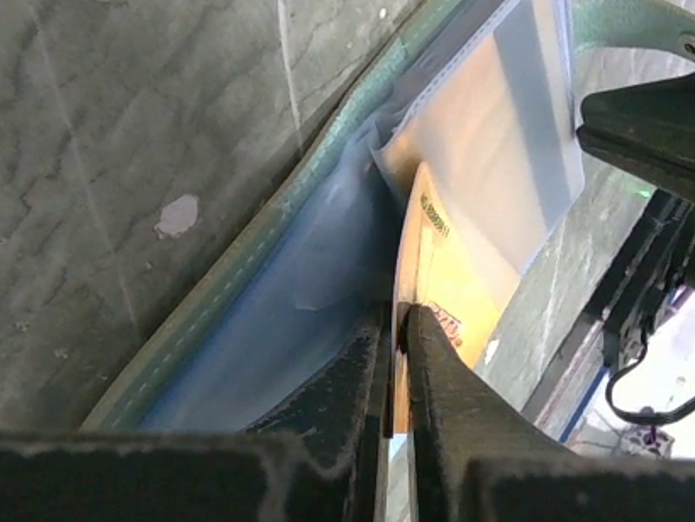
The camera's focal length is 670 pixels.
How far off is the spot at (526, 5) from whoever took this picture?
13.5 centimetres
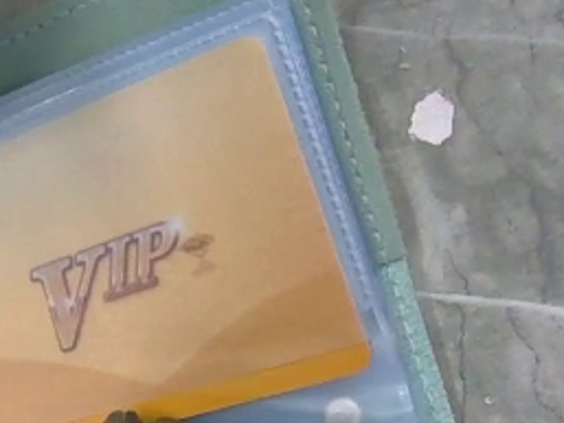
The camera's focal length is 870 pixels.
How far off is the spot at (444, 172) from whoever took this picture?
14.0 centimetres
